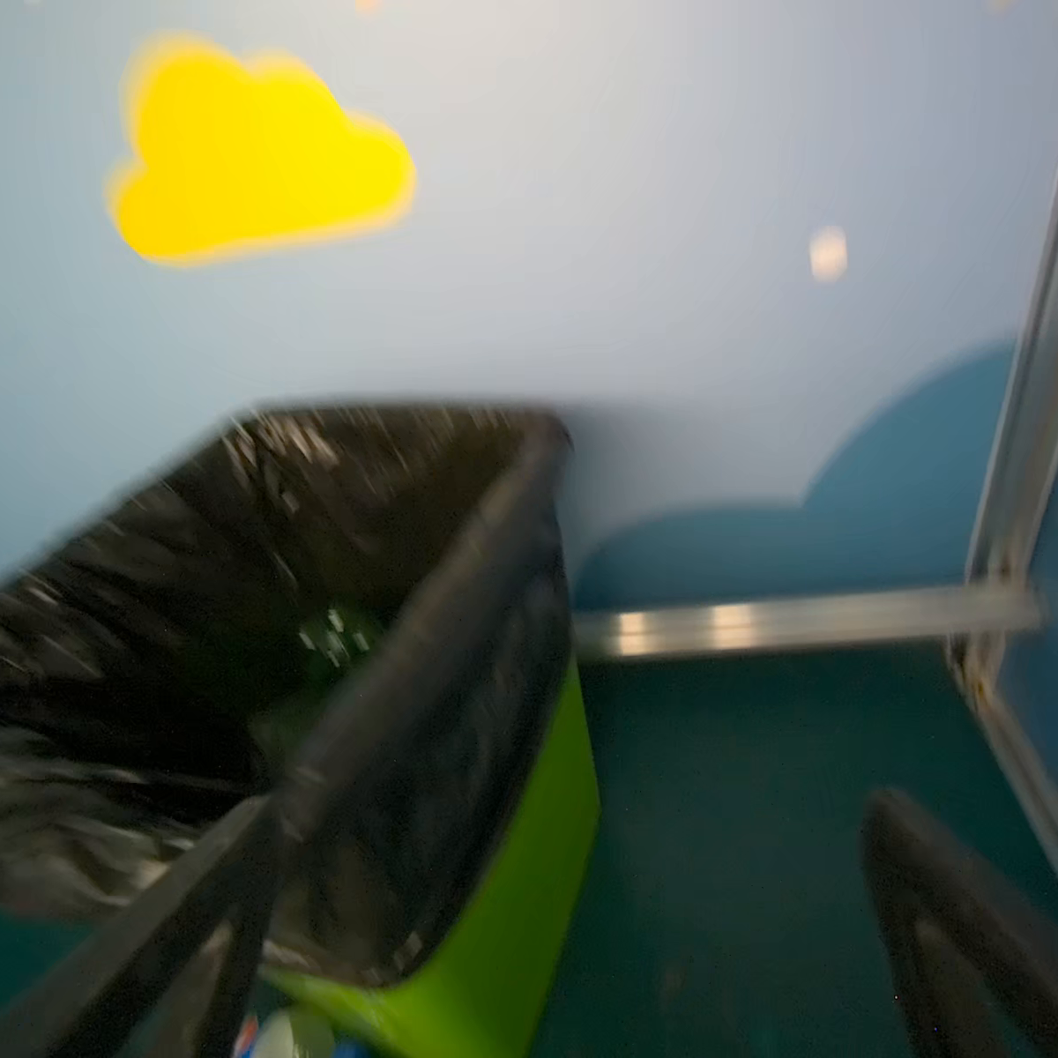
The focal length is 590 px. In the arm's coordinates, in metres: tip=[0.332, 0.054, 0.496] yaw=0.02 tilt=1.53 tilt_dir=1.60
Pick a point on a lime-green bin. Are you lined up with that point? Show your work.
Lime-green bin: at (467, 1008)
Spot straight below the gripper: below the image
Error right in the image ≈ -0.109 m
Error up in the image ≈ 0.116 m
Image right, in the arm's axes = (cos(yaw), sin(yaw)) = (cos(0.02), sin(0.02)) = (1.000, 0.020)
Image up, in the arm's axes = (-sin(yaw), cos(yaw)) = (-0.020, 1.000)
Move = error right × image right + error up × image up = -0.109 × (1.000, 0.020) + 0.116 × (-0.020, 1.000) = (-0.111, 0.114) m
Target = tip + move = (0.332, 0.054) + (-0.111, 0.114) = (0.221, 0.168) m
Distance to move = √((-0.111)² + 0.114²) = 0.159 m
Lined up (within 0.02 m)? 0.159 ≥ 0.02, so no
